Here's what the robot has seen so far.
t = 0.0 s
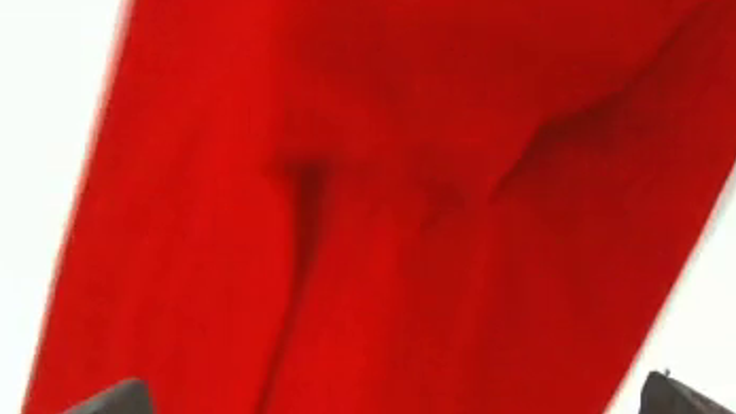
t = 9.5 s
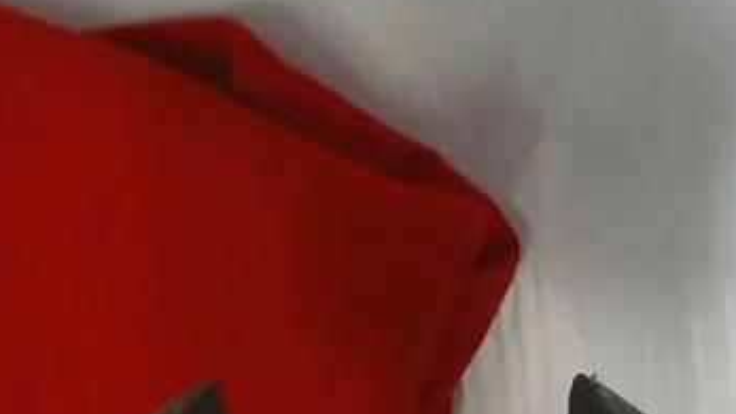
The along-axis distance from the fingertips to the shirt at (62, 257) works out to 5 centimetres.
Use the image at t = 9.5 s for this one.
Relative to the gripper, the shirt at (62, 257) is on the left.
